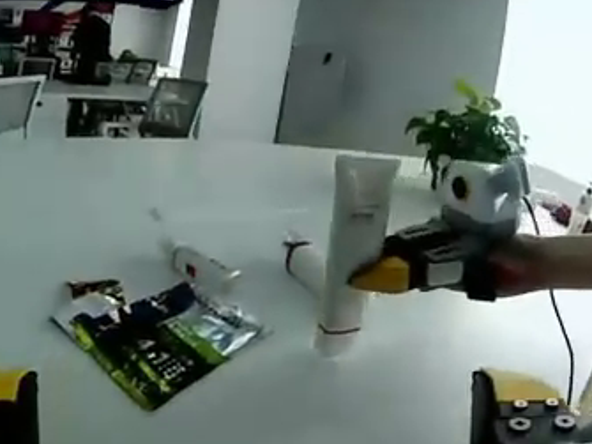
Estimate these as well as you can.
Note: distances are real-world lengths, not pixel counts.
Point (455, 71) and point (241, 133) are 185 centimetres apart.
Judging by eye, point (320, 407) is 28 centimetres from the camera.
From the camera's viewpoint, the farther of point (455, 71) and point (241, 133) is point (241, 133).
